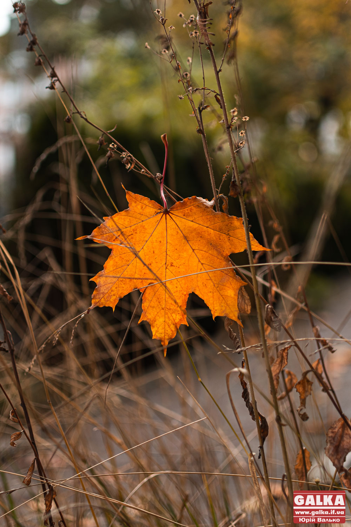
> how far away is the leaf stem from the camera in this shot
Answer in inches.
It's about 15.2 in away.
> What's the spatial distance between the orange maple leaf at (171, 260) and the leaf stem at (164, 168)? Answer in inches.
I'd say 3.0 in.
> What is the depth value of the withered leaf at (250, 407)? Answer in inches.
The depth is 15.0 in.
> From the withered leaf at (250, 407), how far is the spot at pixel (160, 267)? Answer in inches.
approx 5.2 in
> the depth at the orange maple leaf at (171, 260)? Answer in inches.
Roughly 16.3 in from the viewpoint.
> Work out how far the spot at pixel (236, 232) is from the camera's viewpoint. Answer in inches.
It's 15.0 in away.
